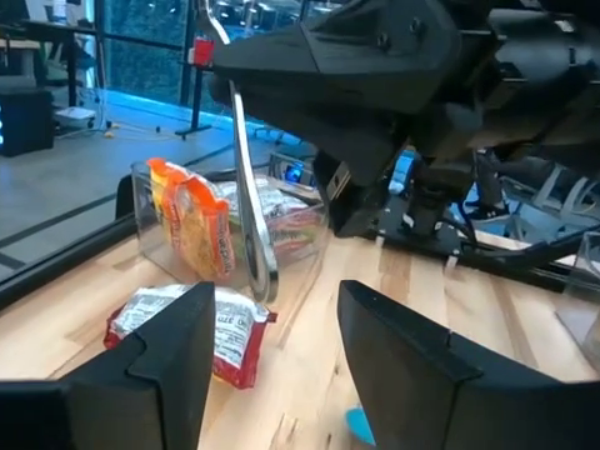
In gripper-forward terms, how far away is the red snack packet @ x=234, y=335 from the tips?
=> 162 mm
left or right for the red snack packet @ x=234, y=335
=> Left
